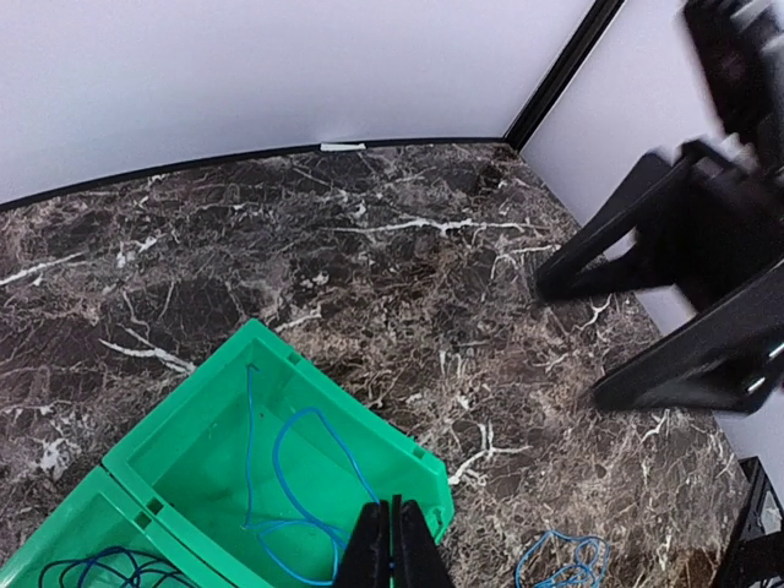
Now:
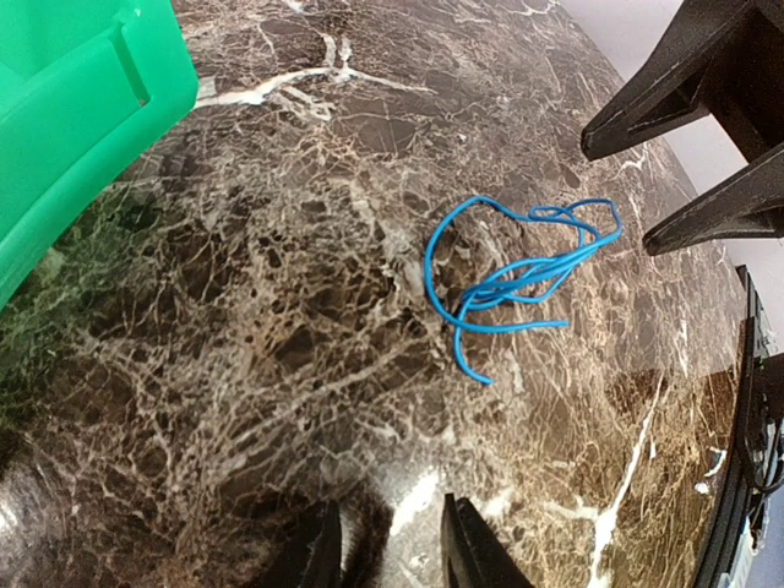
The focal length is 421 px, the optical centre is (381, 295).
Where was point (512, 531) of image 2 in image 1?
out of view
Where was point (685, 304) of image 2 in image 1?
[673, 523]
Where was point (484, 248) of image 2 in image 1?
[546, 532]
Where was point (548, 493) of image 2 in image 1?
out of view
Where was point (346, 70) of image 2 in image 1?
[491, 449]
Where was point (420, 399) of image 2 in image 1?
out of view
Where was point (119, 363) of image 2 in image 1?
out of view
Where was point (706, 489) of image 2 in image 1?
out of view
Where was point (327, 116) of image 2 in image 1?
[484, 483]
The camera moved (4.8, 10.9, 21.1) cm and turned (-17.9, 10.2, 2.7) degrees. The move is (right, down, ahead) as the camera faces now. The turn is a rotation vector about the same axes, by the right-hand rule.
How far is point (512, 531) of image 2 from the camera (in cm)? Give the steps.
Same point in image 1: out of view, so can't triangulate
Depth ≈ 12.1 cm
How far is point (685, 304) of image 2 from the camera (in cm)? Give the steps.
Same point in image 1: (673, 523)
Lens distortion: too large to triangulate
Depth ≈ 24.7 cm
